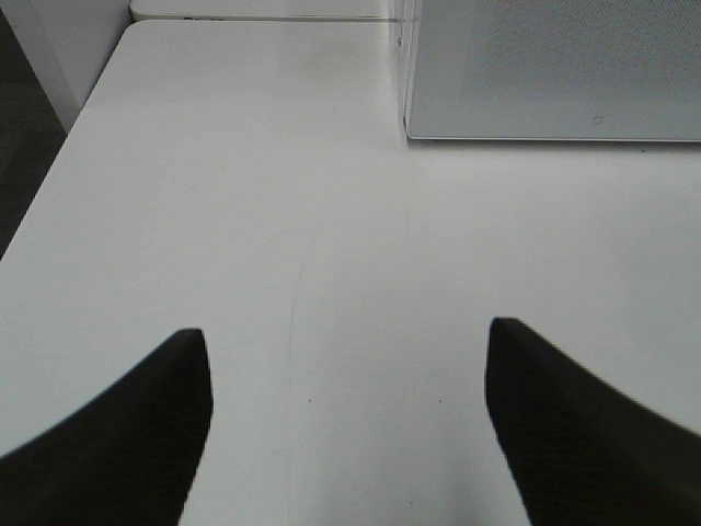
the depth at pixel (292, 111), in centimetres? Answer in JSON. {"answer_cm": 58.1}
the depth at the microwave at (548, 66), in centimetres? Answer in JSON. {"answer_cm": 45.5}
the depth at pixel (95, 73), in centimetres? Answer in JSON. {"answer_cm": 61.4}
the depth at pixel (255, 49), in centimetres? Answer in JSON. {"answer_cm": 65.8}
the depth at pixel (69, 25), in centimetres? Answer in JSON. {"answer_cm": 56.0}
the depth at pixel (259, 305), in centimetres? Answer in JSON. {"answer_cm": 42.5}
